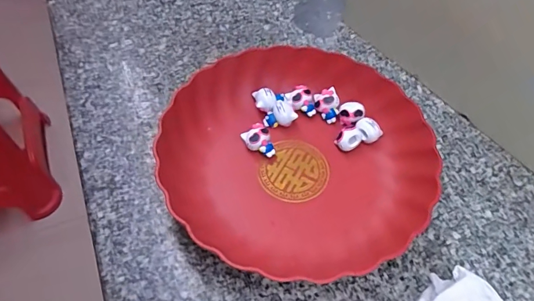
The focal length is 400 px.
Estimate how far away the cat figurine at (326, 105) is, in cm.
42.6
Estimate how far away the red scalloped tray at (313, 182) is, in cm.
37.8
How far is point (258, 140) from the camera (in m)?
0.385
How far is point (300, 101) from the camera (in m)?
0.418
